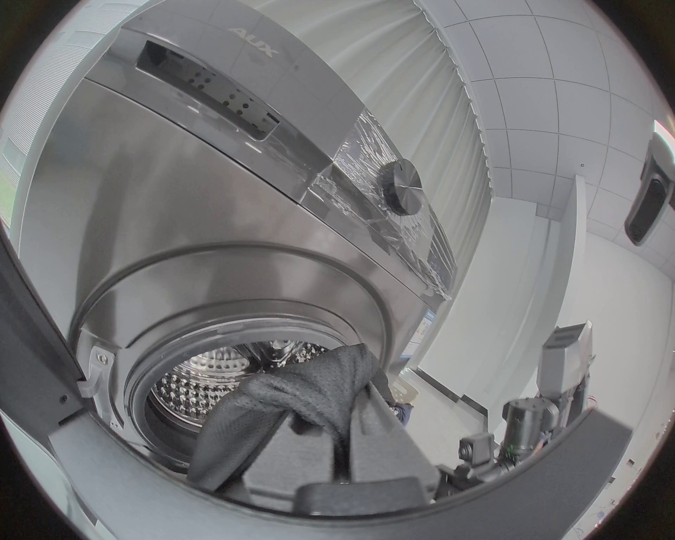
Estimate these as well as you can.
Input: What's the distance from my viewpoint to the spot at x=347, y=268?
Output: about 17.7cm
Input: At what distance from the camera does the spot at x=475, y=353 appear?
Output: about 172.9cm
Input: Say the depth of the spot at x=305, y=145.
Output: about 11.1cm
Input: closest to cam between the spot at x=381, y=209 and the spot at x=402, y=256?
Output: the spot at x=381, y=209
Input: between the spot at x=463, y=255 and the spot at x=217, y=174 which is further from camera
Output: the spot at x=463, y=255
Input: What's the length of the vector from the spot at x=305, y=145 to the spot at x=402, y=256?
Output: about 16.3cm
